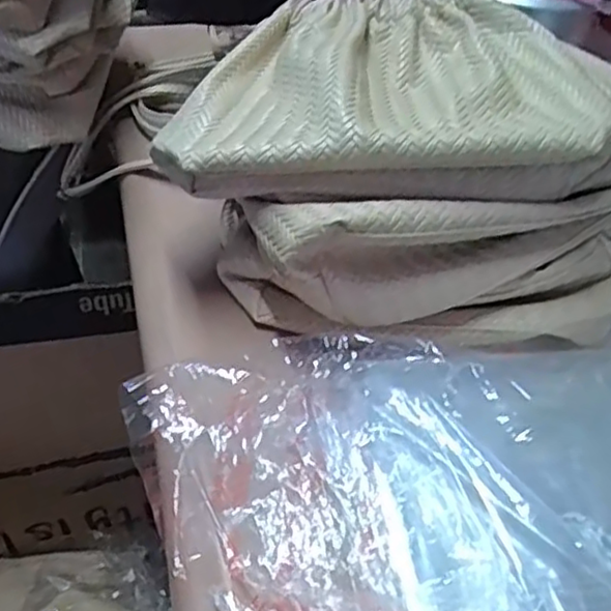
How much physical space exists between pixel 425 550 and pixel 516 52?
1.215 feet

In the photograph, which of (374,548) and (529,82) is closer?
(374,548)

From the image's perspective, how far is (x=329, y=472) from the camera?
405 millimetres

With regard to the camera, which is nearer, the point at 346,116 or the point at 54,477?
the point at 346,116

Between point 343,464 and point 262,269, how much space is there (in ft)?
0.523

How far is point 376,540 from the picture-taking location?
37.6 cm

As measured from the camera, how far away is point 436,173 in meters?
0.464

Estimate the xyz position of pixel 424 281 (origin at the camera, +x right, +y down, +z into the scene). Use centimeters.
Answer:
(7.9, -1.6, 47.1)

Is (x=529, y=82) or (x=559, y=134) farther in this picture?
(x=529, y=82)

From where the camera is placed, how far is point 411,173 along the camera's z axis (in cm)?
46.2

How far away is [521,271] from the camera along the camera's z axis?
49.2 centimetres

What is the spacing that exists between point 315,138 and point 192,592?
10.74 inches

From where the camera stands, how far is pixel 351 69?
47.2cm

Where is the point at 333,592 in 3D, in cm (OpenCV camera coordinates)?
(1.5, 14.6, 35.8)

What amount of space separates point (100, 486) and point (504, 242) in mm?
708

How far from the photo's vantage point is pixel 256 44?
553mm

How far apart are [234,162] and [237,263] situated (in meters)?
0.103

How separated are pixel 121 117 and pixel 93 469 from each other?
47.2cm

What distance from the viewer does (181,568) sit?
0.371 m

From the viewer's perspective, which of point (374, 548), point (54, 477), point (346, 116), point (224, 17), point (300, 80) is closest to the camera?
point (374, 548)

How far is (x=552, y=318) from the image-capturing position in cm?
49.4

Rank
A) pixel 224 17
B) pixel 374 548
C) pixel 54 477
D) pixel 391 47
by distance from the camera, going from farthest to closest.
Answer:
1. pixel 54 477
2. pixel 224 17
3. pixel 391 47
4. pixel 374 548

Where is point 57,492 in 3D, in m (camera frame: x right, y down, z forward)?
(-0.340, 0.256, 0.963)
